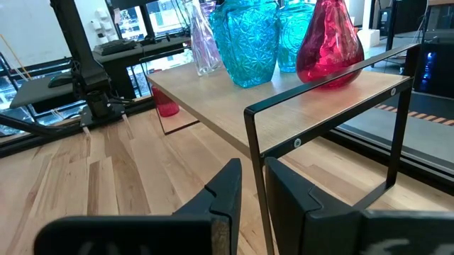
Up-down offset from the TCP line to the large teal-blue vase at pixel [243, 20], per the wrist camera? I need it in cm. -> 7.8 centimeters up
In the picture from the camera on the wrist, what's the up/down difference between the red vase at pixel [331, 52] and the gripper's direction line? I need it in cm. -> 4.6 centimeters up
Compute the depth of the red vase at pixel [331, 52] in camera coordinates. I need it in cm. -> 22.7 centimeters
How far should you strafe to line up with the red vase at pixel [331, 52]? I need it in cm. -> 8.8 centimeters right
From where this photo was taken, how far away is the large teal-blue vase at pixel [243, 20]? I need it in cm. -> 25.5 centimeters
